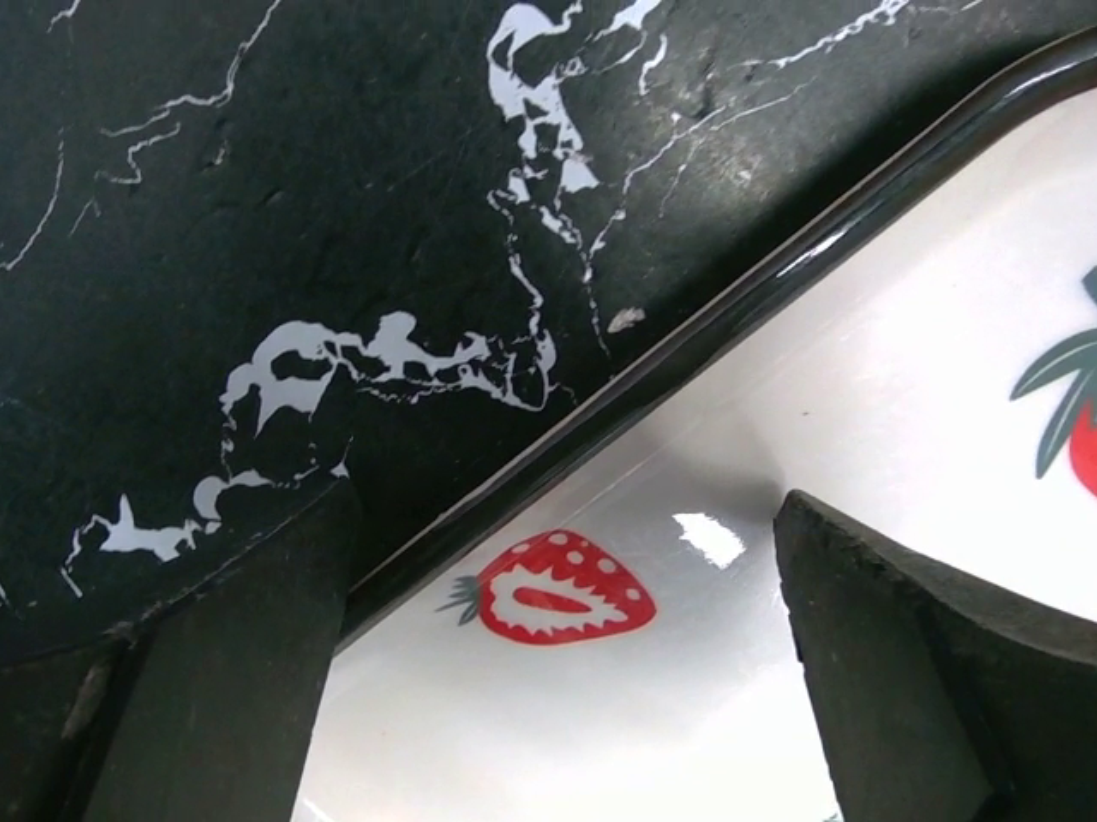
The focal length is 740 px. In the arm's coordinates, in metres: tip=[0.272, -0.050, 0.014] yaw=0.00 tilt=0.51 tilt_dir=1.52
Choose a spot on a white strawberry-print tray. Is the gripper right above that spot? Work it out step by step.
White strawberry-print tray: at (573, 689)
Spot straight below the gripper: (563, 509)
Error right in the image ≈ 0.002 m
Error up in the image ≈ -0.047 m
Image right, in the arm's axes = (cos(yaw), sin(yaw)) = (cos(0.00), sin(0.00)) = (1.000, 0.000)
Image up, in the arm's axes = (-sin(yaw), cos(yaw)) = (0.000, 1.000)
Move = error right · image right + error up · image up = 0.002 · (1.000, 0.000) + (-0.047) · (0.000, 1.000) = (0.002, -0.047) m
New position = tip + move = (0.272, -0.050) + (0.002, -0.047) = (0.274, -0.097) m
Distance to move = √(0.002² + (-0.047)²) = 0.047 m
Lined up (within 0.02 m)? 0.047 ≥ 0.02, so no
